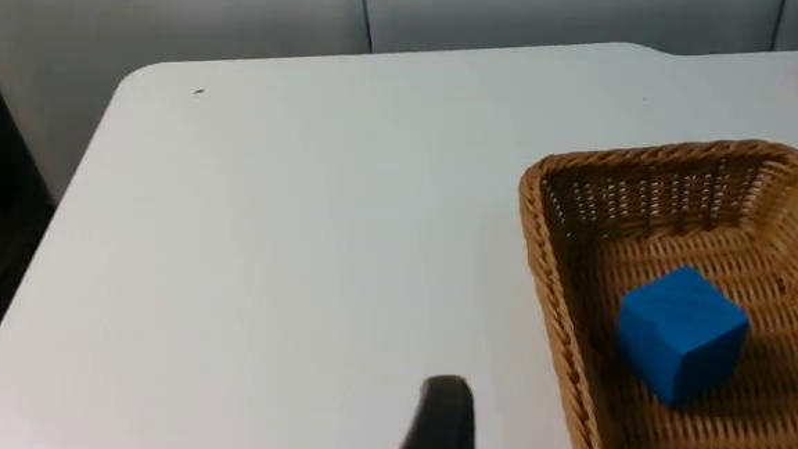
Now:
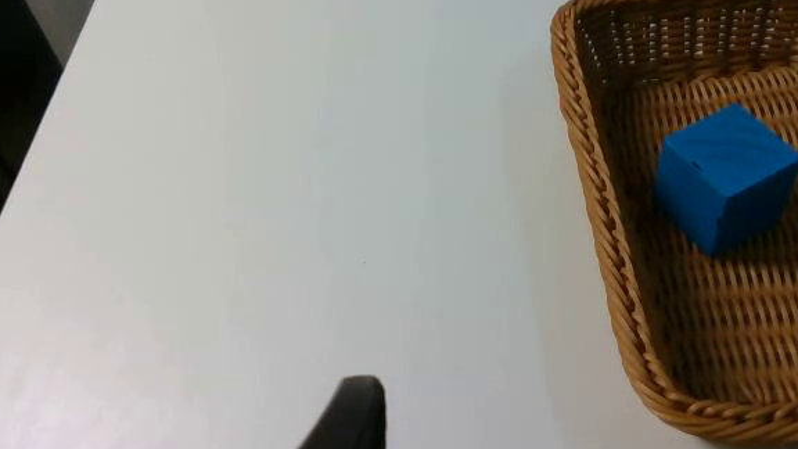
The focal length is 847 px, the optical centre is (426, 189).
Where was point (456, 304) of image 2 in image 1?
out of view
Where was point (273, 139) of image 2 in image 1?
[256, 282]
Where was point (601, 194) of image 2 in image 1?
[566, 347]
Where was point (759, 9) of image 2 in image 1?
[708, 175]
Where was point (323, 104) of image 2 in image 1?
[305, 249]
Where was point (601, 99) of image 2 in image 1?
[566, 251]
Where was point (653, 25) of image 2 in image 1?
[612, 187]
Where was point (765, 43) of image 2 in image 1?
[715, 206]
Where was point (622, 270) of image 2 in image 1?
[586, 423]
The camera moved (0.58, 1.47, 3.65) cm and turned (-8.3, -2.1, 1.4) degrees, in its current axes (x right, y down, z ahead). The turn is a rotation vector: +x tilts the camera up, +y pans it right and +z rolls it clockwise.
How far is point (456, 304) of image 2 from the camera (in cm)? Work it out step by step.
Match in image 1: out of view, so can't triangulate
Depth ≈ 47.4 cm
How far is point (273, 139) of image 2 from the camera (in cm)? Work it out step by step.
Match in image 1: (256, 282)
Lens distortion: small
With the camera's turn undone = (256, 282) rotated by (8.3, 2.1, -1.4) degrees = (290, 162)
Disparity in y = 162 − 139 = 23 px
Pixels from centre = 162 − 189 = -27 px
Depth = (focal length × move down − pixels from centre × move ahead) / disparity = (847 × 1.47 − (-27) × 3.65) / 23 = (1245.09 − (-98.55)) / 23 = 1343.64 / 23 = 58.4 cm
